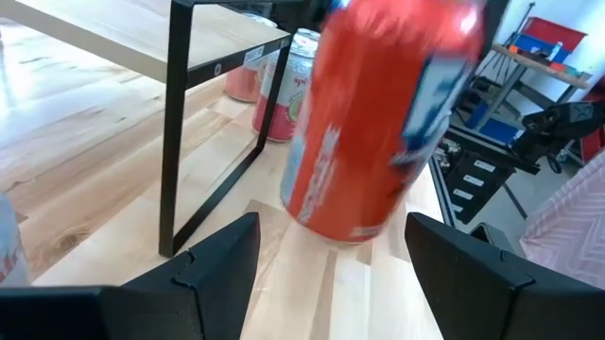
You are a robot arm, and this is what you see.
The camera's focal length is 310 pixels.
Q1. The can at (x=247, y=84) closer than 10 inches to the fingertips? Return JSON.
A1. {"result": false}

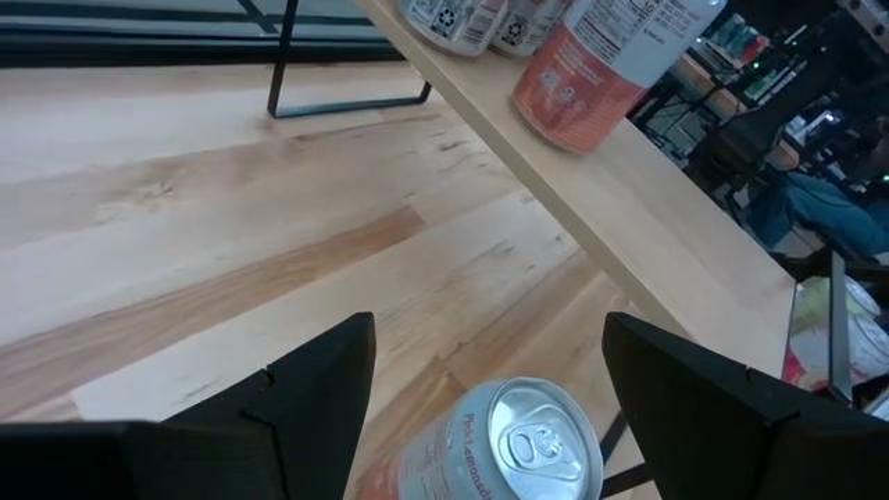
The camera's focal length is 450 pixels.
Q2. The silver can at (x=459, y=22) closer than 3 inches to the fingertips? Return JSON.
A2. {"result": false}

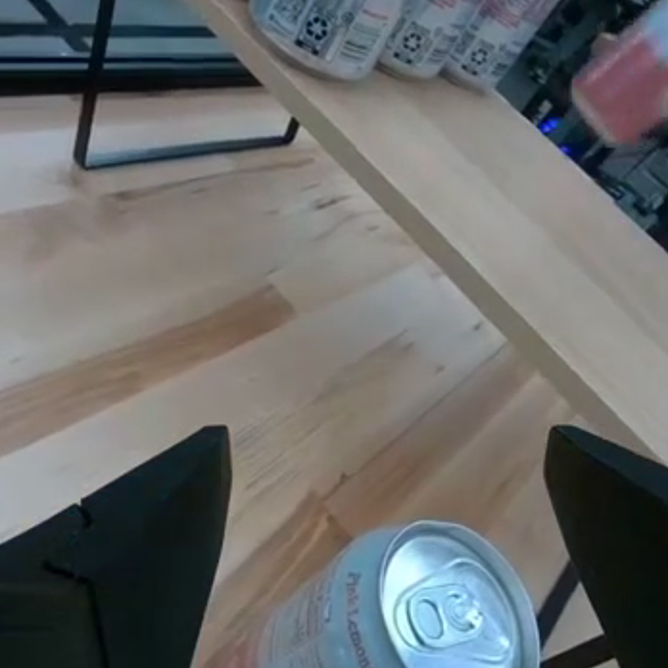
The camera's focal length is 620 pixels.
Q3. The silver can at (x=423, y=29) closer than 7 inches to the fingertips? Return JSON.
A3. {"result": false}

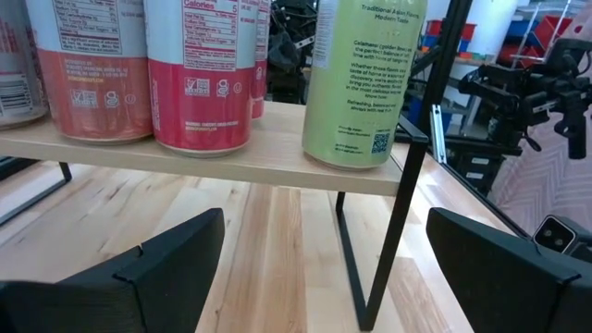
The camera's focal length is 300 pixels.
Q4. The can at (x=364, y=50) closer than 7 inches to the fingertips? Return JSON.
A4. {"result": true}

